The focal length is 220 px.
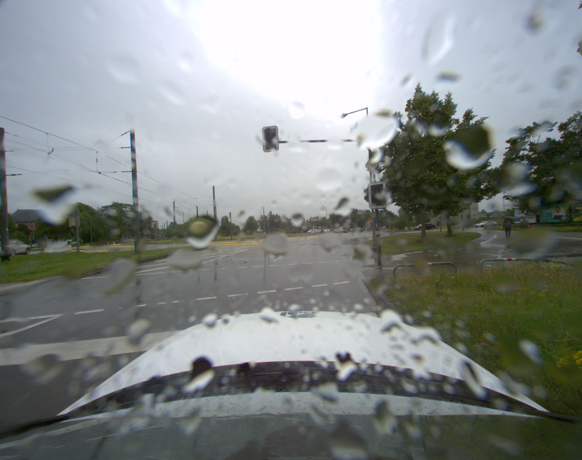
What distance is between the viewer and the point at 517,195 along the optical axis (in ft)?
113

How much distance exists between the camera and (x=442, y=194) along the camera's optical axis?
595 inches

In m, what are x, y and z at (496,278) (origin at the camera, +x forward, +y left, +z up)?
(4.63, -4.29, -1.04)

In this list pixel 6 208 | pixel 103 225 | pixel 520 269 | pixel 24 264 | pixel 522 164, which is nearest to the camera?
pixel 520 269

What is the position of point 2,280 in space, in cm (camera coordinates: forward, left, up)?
(757, 1016, -177)

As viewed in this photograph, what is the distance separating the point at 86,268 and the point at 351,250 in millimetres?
13231

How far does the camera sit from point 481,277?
4797mm

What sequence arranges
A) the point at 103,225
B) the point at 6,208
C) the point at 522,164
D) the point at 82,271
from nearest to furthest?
the point at 82,271, the point at 6,208, the point at 522,164, the point at 103,225

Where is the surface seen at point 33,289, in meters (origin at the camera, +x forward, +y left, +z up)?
(6.26, 7.52, -1.72)

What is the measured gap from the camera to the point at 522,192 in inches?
1445

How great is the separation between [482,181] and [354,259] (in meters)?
22.8

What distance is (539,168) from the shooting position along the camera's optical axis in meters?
35.3

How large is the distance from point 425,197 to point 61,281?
849 inches

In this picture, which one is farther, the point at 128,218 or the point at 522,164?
the point at 128,218

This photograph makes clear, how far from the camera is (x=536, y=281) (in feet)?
13.0

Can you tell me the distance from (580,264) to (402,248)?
865 centimetres

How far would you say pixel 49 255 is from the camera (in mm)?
17972

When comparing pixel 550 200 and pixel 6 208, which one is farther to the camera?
pixel 550 200

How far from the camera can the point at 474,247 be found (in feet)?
39.1

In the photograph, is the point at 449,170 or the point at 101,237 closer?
the point at 449,170

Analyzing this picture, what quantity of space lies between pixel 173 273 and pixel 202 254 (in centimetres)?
643

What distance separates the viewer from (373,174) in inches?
337

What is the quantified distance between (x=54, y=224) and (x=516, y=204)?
98.1 metres
